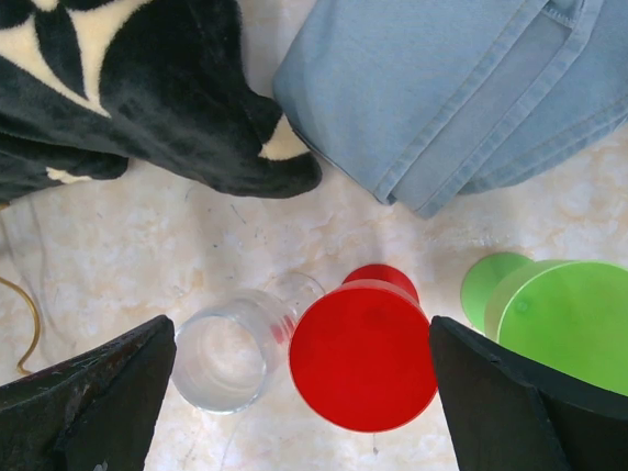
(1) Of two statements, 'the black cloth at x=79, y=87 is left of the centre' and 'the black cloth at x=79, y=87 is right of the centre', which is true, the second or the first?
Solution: The first.
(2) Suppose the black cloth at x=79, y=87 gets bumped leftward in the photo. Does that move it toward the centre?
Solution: No.
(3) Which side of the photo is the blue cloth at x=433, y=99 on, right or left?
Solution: Right.
